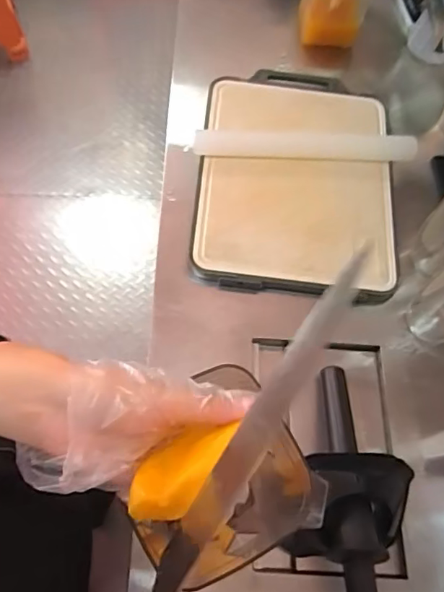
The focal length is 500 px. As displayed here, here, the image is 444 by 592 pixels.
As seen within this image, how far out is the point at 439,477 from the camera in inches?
28.00

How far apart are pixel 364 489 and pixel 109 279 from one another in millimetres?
1115

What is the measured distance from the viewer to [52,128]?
1762mm

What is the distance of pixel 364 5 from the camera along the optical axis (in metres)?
0.89

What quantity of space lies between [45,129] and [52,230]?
43.9 centimetres

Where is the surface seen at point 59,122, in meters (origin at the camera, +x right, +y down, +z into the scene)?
(-0.596, -0.638, 1.777)

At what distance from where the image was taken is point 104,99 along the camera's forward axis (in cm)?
183.1

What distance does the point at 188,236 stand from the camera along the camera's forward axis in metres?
0.73

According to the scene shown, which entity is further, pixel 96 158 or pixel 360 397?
pixel 96 158

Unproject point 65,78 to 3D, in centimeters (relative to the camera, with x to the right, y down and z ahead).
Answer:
(-61.2, -85.0, 188.5)

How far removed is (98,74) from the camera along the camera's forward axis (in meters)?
1.89

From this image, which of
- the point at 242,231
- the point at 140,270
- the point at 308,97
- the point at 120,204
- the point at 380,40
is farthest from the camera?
the point at 120,204

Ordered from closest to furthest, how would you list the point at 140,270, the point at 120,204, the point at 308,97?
the point at 308,97 < the point at 140,270 < the point at 120,204

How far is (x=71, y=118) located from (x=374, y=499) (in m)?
1.67

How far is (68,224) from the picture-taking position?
1588mm

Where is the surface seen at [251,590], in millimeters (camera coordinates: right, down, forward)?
(33, 335, 581)

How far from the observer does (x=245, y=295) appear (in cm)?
72.1

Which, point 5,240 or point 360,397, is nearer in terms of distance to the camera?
point 360,397

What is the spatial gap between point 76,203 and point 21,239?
0.22 metres

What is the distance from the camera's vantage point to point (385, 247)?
754mm

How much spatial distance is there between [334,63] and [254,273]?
1.651ft

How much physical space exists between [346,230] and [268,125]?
0.23 meters

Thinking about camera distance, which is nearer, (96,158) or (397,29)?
(397,29)
